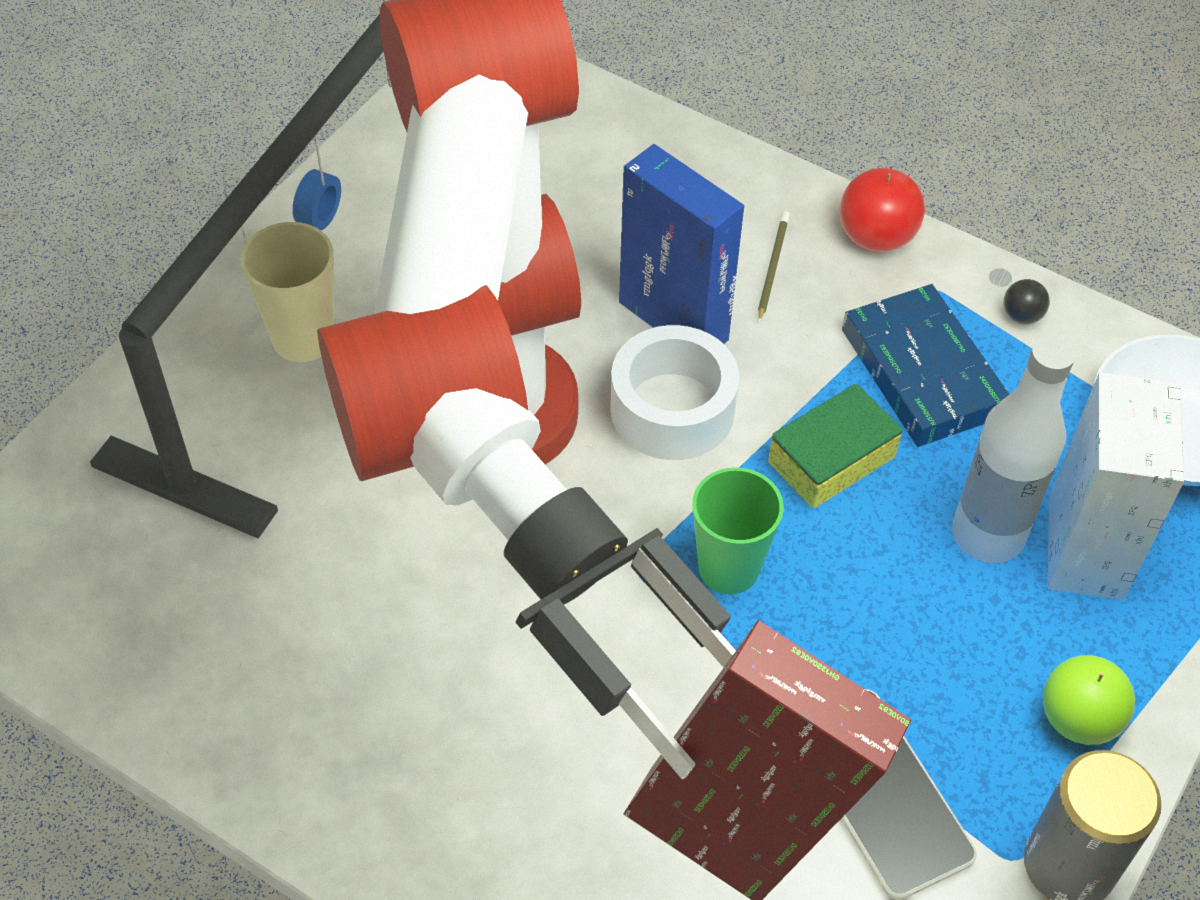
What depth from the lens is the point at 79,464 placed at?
1426 mm

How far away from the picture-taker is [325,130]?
2.613 metres

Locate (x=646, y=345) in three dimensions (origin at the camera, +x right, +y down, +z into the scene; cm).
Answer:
(3.9, -8.7, 144.5)

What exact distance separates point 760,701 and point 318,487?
1.977ft

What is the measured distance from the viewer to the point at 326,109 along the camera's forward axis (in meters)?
1.378

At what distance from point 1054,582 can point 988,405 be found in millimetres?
166

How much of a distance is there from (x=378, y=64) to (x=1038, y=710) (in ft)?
5.716

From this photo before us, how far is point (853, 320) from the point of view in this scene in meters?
1.492

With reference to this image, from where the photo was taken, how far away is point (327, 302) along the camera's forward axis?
1.371 metres

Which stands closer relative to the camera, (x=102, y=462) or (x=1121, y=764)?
(x=1121, y=764)

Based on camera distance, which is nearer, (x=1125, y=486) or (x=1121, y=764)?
(x=1121, y=764)

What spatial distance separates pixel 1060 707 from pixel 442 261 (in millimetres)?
562

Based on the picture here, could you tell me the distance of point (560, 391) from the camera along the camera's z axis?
1.432m

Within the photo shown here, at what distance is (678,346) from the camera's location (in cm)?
145.8

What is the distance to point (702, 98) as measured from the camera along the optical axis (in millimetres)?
2664

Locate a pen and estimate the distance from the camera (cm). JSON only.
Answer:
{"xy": [773, 264], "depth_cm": 155.4}

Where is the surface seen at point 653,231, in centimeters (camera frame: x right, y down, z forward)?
(4.4, -18.0, 142.3)

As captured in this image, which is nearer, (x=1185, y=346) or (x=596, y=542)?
(x=596, y=542)
